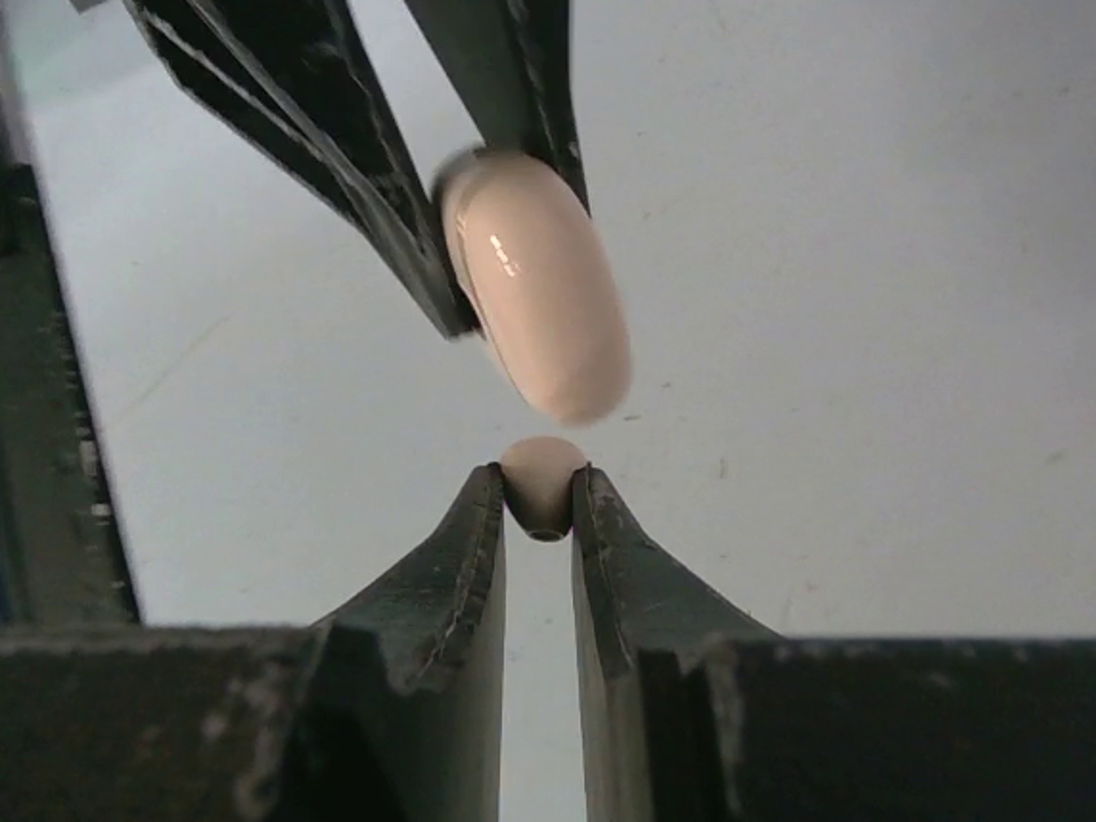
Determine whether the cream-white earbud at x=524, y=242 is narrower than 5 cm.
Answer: Yes
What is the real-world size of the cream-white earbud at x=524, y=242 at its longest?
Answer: 5.2 cm
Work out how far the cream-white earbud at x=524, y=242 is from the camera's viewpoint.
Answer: 13.7 cm
